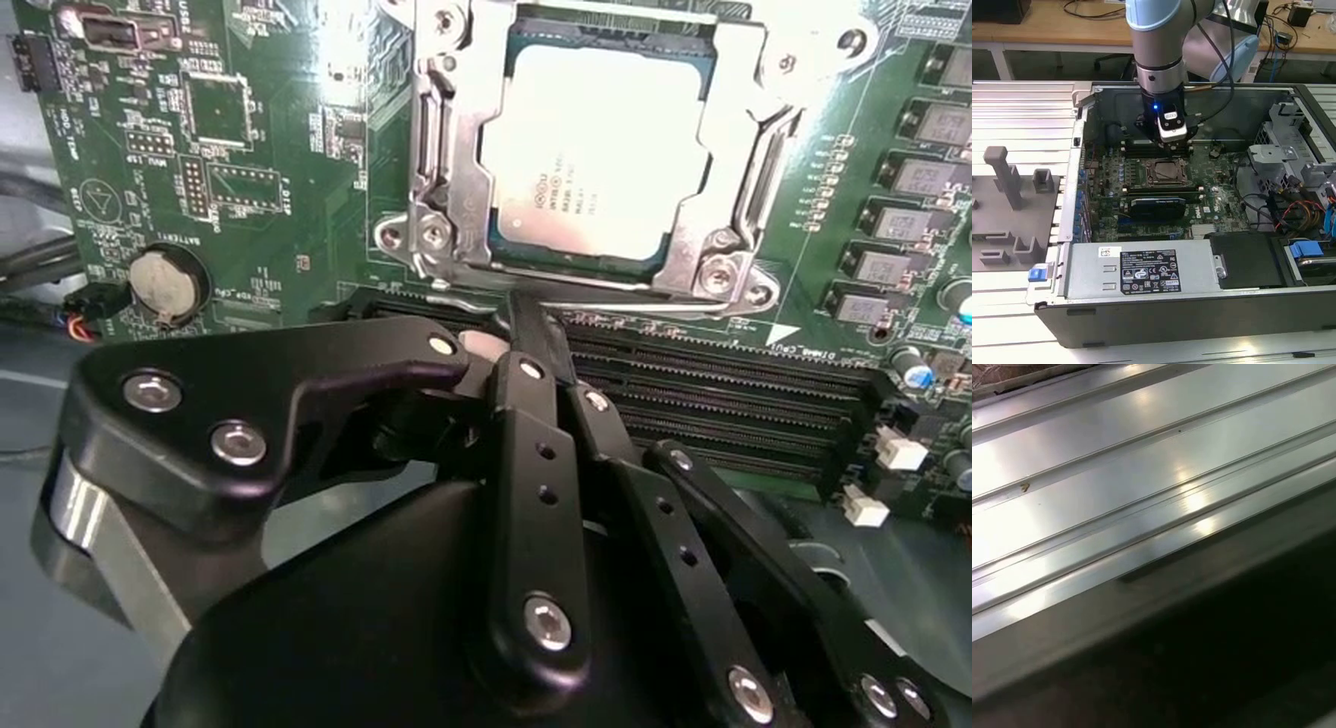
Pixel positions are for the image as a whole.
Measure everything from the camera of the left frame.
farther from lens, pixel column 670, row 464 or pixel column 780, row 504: pixel column 780, row 504
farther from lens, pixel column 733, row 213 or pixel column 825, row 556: pixel column 825, row 556
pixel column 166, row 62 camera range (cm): 15
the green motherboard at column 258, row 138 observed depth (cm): 15
